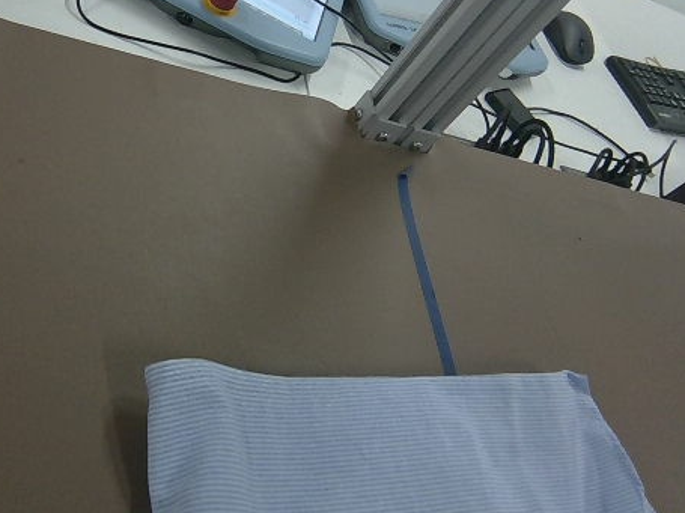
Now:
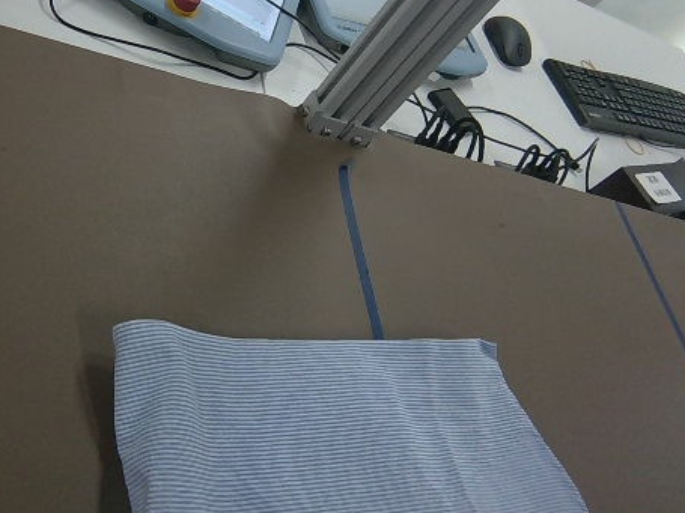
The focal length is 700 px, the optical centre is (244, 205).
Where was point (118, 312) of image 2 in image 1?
[150, 346]
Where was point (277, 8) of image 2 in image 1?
[321, 5]
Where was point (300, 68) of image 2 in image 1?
[347, 69]
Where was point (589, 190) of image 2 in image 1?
[666, 196]
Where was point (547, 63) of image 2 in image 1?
[610, 61]
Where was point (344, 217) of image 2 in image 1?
[405, 232]
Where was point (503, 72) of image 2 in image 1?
[563, 71]
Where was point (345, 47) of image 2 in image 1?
[396, 46]
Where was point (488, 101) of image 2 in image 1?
[549, 102]
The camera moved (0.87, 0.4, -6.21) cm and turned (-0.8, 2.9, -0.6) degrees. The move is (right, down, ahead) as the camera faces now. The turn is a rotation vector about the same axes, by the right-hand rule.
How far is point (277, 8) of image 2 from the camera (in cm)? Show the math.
In image 1: (321, 5)
Lens distortion: small
Corrected for the turn = (321, 5) rotated by (0.8, -2.9, 0.6) degrees = (288, -4)
Disparity in y = -4 - 8 = -12 px
Pixels from centre = -4 - 205 = -209 px
Depth = (focal length * move down - pixels from centre * move ahead) / disparity = (700 * 0.4 - (-209) * (-6.21)) / (-12) = (280 - 1297.89) / (-12) = -1017.89 / (-12) = 84.8 cm
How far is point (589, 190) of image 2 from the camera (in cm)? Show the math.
In image 1: (666, 196)
Lens distortion: small
Corrected for the turn = (666, 196) rotated by (0.8, -2.9, 0.6) degrees = (619, 191)
Disparity in x = 619 - 589 = 30 px
Pixels from centre = 619 - 244 = 375 px
Depth = (focal length * move right - pixels from centre * move ahead) / disparity = (700 * 0.87 - 375 * (-6.21)) / 30 = (609 - (-2328.75)) / 30 = 2937.75 / 30 = 97.9 cm
